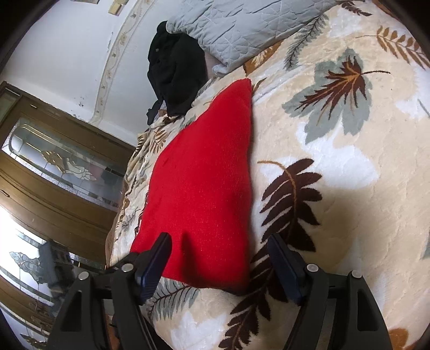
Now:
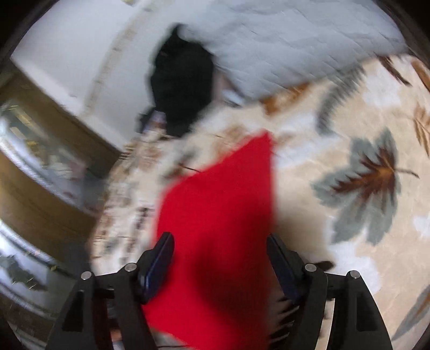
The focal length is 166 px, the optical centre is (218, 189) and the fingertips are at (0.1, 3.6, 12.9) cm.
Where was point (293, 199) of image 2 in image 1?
[267, 120]
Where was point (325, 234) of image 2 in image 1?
[299, 137]
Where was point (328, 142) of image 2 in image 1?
[295, 73]
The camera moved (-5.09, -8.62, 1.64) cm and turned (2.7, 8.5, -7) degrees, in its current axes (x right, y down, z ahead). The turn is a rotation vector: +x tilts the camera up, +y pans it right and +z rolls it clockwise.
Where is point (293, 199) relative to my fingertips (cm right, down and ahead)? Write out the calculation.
Same point in image 1: (267, 120)
Lens distortion: too large to triangulate
Depth ≈ 19.5 cm
Right of the camera ≈ 9.5 cm
Down from the camera ≈ 1.2 cm
Offset = (right, down, depth) − fingertips = (9.5, 1.2, 19.5) − (0.1, 3.6, 12.9) = (9.4, -2.4, 6.6) cm
Between the fingers? no
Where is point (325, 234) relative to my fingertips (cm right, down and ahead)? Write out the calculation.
Same point in image 1: (299, 137)
Lens distortion: too large to triangulate
Depth ≈ 14.9 cm
Right of the camera ≈ 11.7 cm
Down from the camera ≈ 5.0 cm
Offset = (right, down, depth) − fingertips = (11.7, 5.0, 14.9) − (0.1, 3.6, 12.9) = (11.6, 1.4, 2.0) cm
Between the fingers? no
